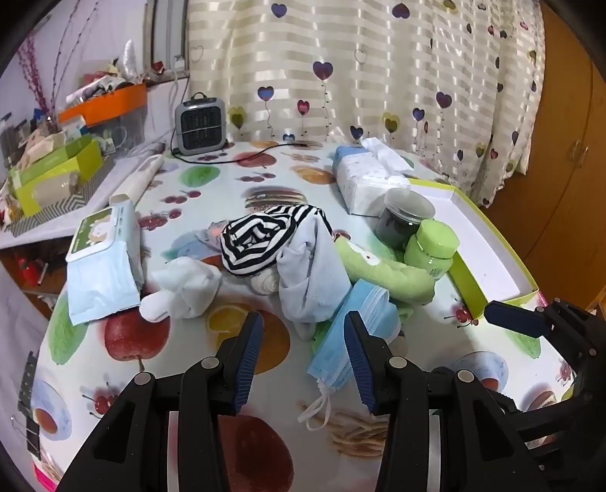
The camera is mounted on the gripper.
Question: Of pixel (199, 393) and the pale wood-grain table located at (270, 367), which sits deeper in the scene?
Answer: I can't answer that: there isn't a pale wood-grain table in the photo.

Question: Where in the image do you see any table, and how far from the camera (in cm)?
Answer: (182, 347), 17.4 centimetres

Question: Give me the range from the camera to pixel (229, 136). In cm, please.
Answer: Its depth is about 63.8 centimetres.

